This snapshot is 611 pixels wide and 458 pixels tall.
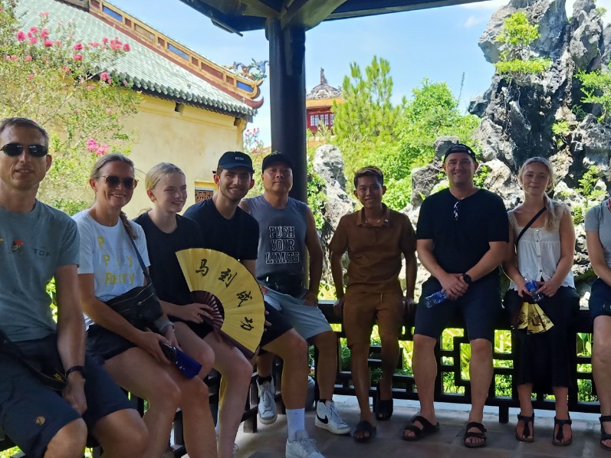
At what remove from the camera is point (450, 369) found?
3956mm

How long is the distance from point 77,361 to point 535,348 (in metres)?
2.37

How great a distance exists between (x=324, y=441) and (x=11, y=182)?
2154 mm

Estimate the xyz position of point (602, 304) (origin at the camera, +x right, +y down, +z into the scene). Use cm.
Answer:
(153, 39, 348)

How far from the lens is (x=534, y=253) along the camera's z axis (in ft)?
12.3

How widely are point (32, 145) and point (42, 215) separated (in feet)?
0.80

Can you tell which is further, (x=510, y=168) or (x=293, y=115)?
(x=510, y=168)

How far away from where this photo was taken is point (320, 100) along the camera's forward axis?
1438 inches

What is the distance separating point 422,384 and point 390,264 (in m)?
0.69

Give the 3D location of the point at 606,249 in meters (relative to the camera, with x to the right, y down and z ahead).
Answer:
(1.59, 0.11, 3.57)

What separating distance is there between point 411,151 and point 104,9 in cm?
1159

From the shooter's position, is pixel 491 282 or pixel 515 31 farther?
pixel 515 31

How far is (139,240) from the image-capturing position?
2.91 meters

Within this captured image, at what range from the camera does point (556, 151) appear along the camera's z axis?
18021 mm

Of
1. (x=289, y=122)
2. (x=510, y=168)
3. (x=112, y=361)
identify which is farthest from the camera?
(x=510, y=168)

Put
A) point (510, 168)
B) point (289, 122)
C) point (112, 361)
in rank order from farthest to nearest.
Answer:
point (510, 168), point (289, 122), point (112, 361)

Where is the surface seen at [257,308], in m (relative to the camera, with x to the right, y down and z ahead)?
(-0.22, 0.37, 3.26)

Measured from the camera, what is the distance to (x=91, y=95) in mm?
10977

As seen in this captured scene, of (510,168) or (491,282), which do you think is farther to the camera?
(510,168)

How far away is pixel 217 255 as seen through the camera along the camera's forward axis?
3.16 metres

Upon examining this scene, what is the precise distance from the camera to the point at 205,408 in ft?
9.22

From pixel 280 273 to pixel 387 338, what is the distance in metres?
0.72

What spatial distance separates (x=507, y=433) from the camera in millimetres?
3731
